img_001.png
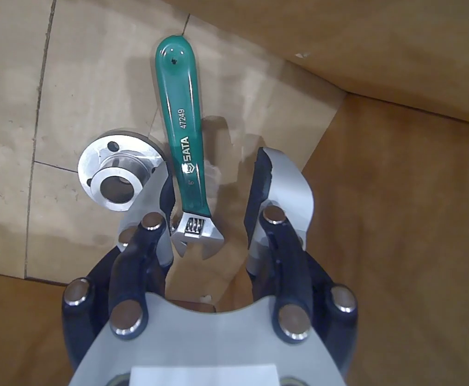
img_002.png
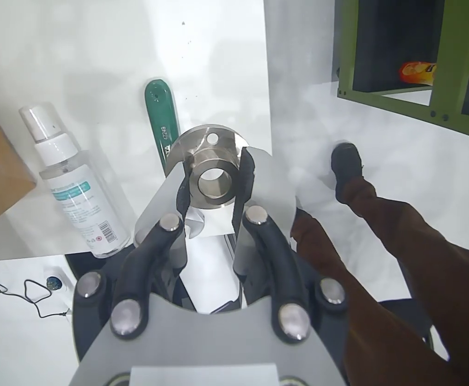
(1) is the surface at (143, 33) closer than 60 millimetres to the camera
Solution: No
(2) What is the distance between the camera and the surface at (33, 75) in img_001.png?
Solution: 98 millimetres
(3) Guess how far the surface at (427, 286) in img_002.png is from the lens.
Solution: 508 millimetres
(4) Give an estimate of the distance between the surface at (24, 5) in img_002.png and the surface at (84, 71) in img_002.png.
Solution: 60 millimetres
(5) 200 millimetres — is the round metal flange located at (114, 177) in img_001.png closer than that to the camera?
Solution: Yes
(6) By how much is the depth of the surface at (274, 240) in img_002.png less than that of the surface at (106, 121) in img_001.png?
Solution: 37 millimetres
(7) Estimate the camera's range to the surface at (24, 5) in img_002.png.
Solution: 122 millimetres
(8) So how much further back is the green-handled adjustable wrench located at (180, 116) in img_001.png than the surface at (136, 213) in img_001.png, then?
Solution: 25 millimetres
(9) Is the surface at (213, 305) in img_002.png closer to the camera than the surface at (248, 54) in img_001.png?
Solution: No
